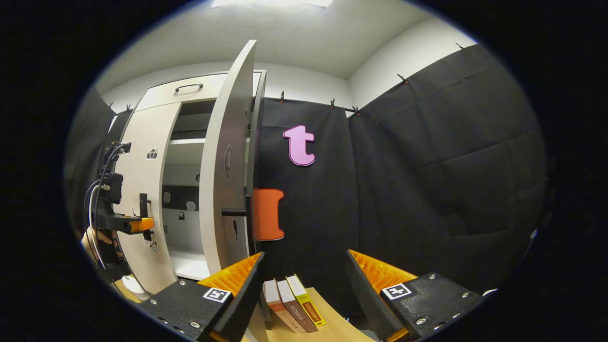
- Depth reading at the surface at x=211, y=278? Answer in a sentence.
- The distance between the camera and the surface at x=211, y=278 comes out to 6.6 centimetres.
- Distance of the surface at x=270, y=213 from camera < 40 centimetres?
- No.
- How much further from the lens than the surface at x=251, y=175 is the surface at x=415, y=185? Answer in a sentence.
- In this image, the surface at x=415, y=185 is behind the surface at x=251, y=175 by roughly 19.4 centimetres.
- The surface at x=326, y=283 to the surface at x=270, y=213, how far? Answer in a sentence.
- The distance separating the surface at x=326, y=283 and the surface at x=270, y=213 is roughly 41.0 centimetres.
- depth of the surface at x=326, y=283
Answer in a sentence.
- Judging by eye, the surface at x=326, y=283 is 50.2 centimetres from the camera.
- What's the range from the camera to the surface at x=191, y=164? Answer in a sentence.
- In camera coordinates, the surface at x=191, y=164 has a depth of 35.3 centimetres.
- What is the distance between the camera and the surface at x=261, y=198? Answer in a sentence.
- The estimated depth of the surface at x=261, y=198 from the camera is 49.6 centimetres.
